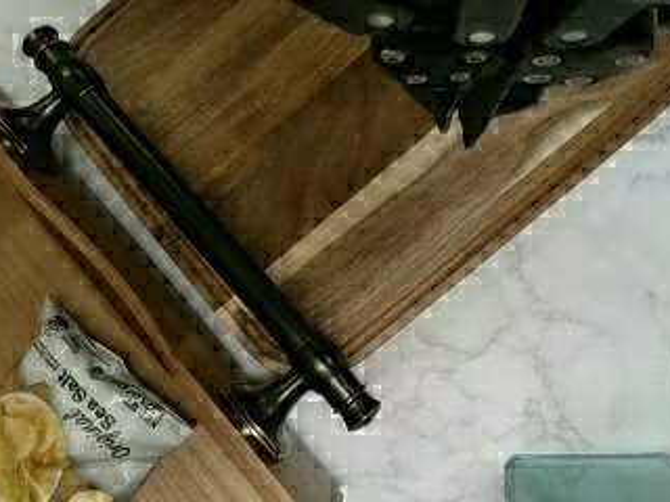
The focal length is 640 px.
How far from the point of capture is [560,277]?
43.7 cm

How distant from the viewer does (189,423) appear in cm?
38.6

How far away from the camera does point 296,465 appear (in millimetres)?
378

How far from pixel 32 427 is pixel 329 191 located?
9.13 inches

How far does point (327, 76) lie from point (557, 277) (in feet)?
0.684

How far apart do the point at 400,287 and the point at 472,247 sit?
0.178 feet

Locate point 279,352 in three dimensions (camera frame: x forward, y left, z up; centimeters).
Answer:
(42.9, 3.7, -6.7)

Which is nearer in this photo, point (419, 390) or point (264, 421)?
point (264, 421)

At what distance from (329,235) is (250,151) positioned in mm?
81

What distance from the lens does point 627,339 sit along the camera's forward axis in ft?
1.408

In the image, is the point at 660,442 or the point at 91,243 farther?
the point at 660,442

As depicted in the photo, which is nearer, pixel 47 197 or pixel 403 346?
pixel 47 197

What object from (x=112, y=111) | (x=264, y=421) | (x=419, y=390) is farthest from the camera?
(x=419, y=390)

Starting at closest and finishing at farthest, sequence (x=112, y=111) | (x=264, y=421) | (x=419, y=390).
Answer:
(x=264, y=421) < (x=112, y=111) < (x=419, y=390)

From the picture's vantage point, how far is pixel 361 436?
0.438m

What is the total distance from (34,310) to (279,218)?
17.3cm

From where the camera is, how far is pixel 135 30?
0.460 m

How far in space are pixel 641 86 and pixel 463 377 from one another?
22.5cm

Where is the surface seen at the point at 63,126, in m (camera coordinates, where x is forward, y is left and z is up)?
(0.464, 0.195, 0.090)

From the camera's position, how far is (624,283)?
43.2 cm

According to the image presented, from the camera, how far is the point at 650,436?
42.2 centimetres

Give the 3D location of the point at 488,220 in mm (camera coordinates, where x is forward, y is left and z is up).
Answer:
(432, -103, 20)

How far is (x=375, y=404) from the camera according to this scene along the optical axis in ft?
1.186
